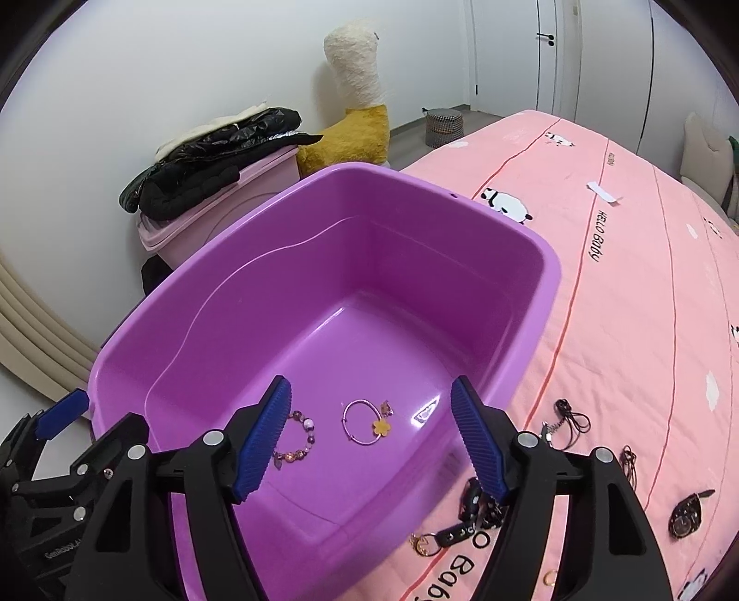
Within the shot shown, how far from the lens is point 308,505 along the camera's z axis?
9.96 inches

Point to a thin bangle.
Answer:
[365, 423]

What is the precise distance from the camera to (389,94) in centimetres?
164.1

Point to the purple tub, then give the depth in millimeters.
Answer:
[531, 296], 175 millimeters

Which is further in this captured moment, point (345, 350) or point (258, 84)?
point (258, 84)

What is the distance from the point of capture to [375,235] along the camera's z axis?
1.052ft

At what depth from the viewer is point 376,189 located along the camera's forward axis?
0.274 meters

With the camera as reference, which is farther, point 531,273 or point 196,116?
point 196,116

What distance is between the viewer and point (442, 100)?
6.551ft

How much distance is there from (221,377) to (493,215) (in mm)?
322

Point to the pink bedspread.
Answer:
(647, 300)

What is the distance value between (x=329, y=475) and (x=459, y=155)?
737 mm

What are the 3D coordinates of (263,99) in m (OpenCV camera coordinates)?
(-0.556, -1.116, 1.075)

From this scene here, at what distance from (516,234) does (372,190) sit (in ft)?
0.501

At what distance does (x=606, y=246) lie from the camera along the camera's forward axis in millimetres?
406

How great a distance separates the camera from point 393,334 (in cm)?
36.4

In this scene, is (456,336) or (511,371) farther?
(456,336)

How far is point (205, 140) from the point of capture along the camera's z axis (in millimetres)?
758

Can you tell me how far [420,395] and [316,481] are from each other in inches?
6.08

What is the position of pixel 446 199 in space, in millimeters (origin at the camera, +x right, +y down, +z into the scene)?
(66, -102, 229)
